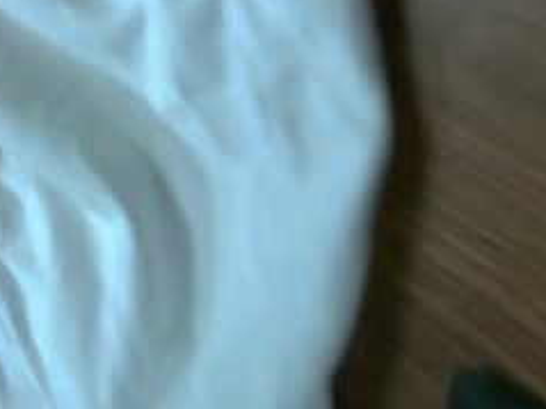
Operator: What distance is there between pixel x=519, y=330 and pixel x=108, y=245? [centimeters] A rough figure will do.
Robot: around 10 cm
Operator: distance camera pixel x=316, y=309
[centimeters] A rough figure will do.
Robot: around 19 cm
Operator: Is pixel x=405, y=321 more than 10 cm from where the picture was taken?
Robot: yep
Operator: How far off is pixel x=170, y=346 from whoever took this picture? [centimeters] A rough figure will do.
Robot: around 20 cm
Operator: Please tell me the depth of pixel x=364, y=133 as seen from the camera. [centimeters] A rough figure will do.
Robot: around 18 cm
